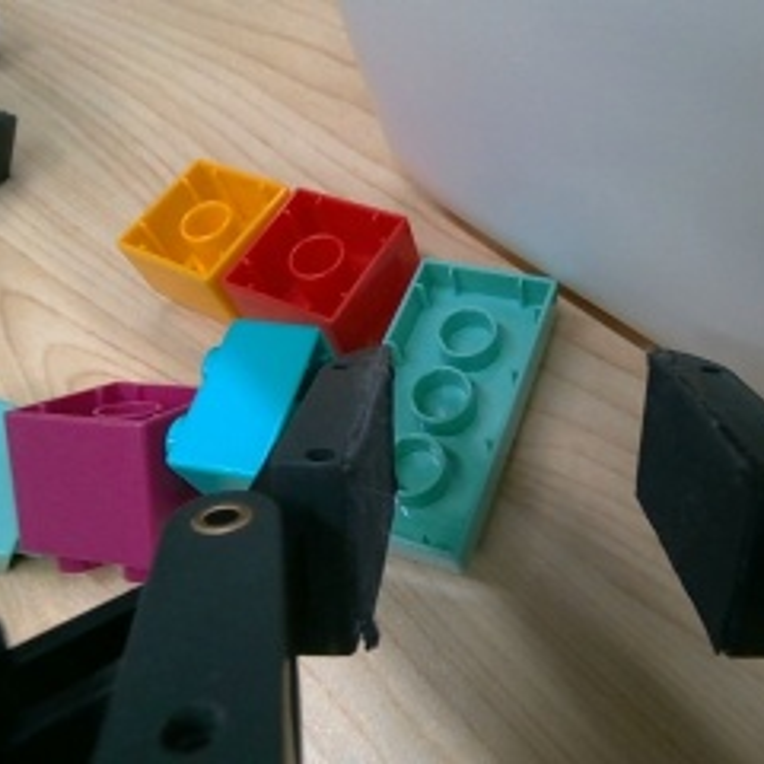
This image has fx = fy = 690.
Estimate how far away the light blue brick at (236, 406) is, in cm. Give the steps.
Real span ≈ 3.3 cm
Edges: (191, 482), (285, 326)
Apparent span = sqrt((285 - 191)^2 + (482 - 326)^2) = 182 px
Depth = focal length * real span / apparent span = 690 * 3.3 / 182 = 12.5 cm
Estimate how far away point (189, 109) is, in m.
0.23
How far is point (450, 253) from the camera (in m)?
0.18
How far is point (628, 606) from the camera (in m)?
0.12
